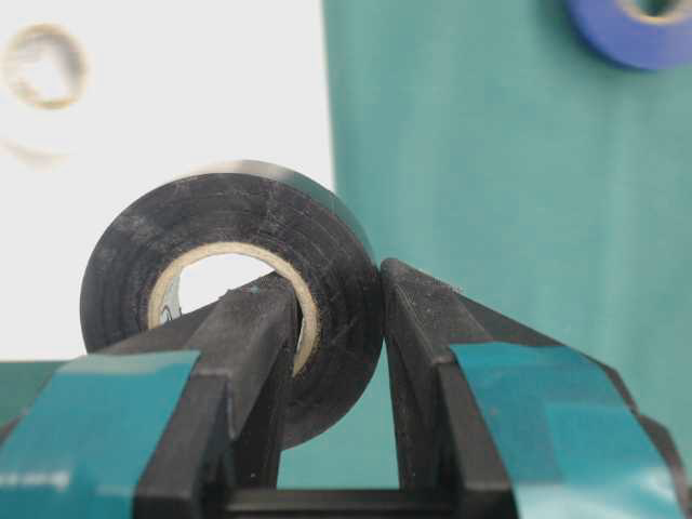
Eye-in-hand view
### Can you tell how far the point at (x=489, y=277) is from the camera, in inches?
Somewhere near 13.3 inches.

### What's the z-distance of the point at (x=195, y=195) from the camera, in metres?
About 0.138 metres.

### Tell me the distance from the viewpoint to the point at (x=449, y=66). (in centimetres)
Roughly 32.3 centimetres.

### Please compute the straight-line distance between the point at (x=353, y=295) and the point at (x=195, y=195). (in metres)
Around 0.039 metres.

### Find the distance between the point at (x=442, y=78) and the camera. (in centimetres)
It's roughly 32.4 centimetres from the lens.

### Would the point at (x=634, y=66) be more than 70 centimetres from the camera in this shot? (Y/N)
N

